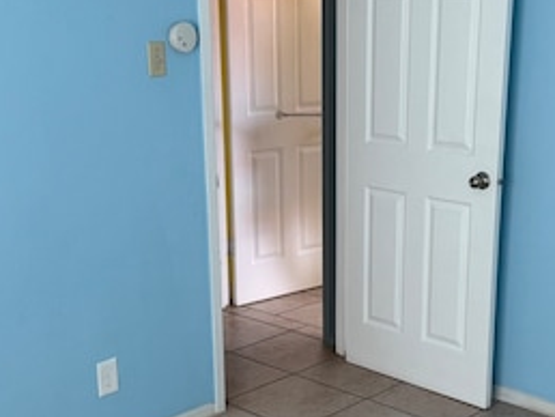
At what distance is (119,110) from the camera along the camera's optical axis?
293cm

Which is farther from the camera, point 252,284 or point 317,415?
point 252,284

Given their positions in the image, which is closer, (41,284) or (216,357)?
(41,284)

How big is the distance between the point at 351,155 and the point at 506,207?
677 mm

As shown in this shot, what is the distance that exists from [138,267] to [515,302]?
140 centimetres

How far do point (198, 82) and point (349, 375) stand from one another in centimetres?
141

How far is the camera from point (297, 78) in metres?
4.74

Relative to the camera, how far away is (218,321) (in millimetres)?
3315

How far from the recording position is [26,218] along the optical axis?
2747 mm

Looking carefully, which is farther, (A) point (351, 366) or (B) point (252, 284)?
(B) point (252, 284)

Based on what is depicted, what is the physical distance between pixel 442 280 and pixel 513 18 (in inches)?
39.1

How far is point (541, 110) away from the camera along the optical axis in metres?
3.18

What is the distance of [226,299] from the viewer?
4750 millimetres

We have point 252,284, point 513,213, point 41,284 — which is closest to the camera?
point 41,284

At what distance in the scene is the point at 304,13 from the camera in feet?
15.5

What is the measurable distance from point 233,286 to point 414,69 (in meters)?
1.79

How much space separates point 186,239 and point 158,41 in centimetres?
67

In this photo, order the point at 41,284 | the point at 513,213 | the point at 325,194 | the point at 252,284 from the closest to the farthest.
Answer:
1. the point at 41,284
2. the point at 513,213
3. the point at 325,194
4. the point at 252,284

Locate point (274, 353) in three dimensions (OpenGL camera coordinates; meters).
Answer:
(-0.01, -0.65, -4.04)

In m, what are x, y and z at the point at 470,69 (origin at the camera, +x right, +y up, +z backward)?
(0.68, 0.49, -3.20)

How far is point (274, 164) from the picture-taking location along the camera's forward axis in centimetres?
472

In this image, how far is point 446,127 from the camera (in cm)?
331

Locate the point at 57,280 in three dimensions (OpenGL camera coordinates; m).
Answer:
(-0.68, -0.23, -2.85)
